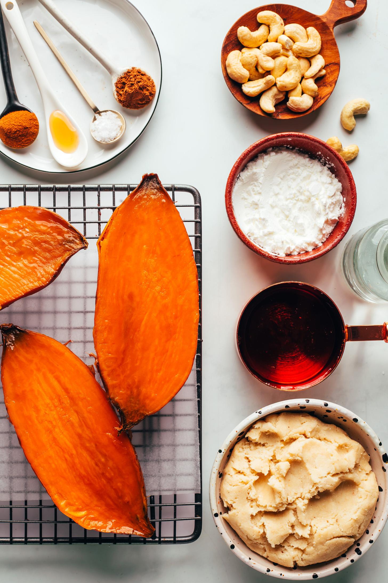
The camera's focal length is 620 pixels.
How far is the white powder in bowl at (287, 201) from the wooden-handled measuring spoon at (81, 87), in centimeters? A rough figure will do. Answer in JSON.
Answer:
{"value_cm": 20}
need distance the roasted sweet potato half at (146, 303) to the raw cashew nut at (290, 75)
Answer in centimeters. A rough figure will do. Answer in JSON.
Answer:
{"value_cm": 23}
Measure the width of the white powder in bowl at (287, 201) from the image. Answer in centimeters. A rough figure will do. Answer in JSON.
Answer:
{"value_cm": 9}
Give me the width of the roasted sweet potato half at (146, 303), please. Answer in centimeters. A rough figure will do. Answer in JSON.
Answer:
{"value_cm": 7}
